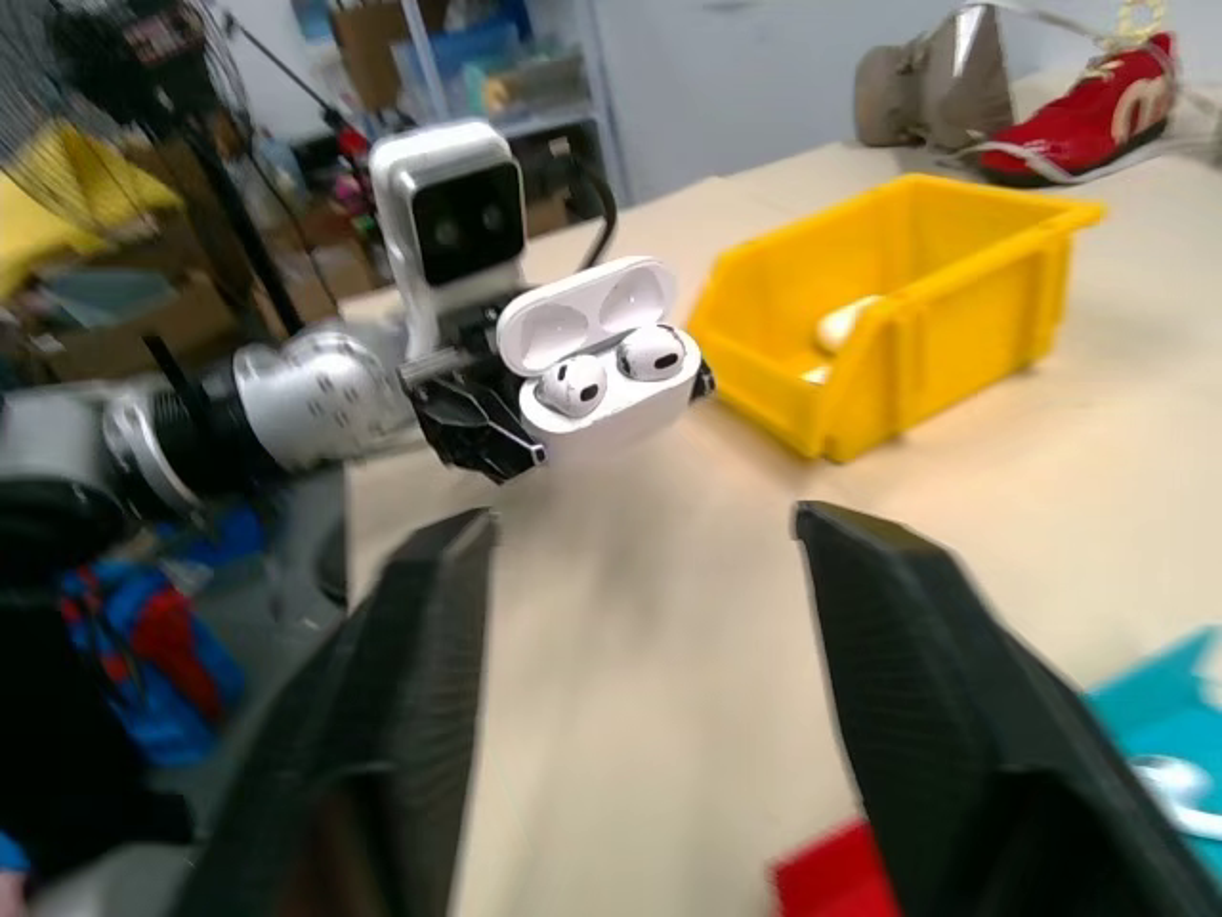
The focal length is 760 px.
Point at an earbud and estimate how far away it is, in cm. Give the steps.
Location: (569, 390)
Endpoints: (559, 412), (587, 355)
Apparent span = √((587 − 559)² + (412 − 355)²) = 64 px
Real span ≈ 1.7 cm
Depth = focal length × real span / apparent span = 760 × 1.7 / 64 = 20.2 cm
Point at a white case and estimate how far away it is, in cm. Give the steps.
Location: (583, 314)
Endpoints: (572, 275), (631, 443)
Apparent span = √((631 − 572)² + (443 − 275)²) = 178 px
Real span ≈ 5.1 cm
Depth = focal length × real span / apparent span = 760 × 5.1 / 178 = 21.8 cm
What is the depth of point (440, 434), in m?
0.256
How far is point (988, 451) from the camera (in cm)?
35.0
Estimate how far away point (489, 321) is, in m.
0.277
